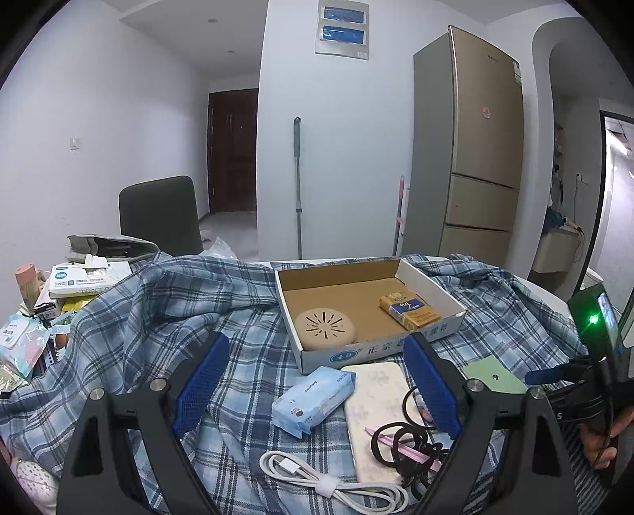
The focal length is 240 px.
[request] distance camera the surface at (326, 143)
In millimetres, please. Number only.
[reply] 1285
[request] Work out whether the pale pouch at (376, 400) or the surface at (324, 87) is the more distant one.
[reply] surface at (324, 87)
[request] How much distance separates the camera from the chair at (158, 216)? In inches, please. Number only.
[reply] 32.9
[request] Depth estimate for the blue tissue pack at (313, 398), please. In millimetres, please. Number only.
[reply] 189
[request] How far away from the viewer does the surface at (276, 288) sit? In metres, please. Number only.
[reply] 0.362
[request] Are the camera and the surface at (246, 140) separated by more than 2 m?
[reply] Yes.
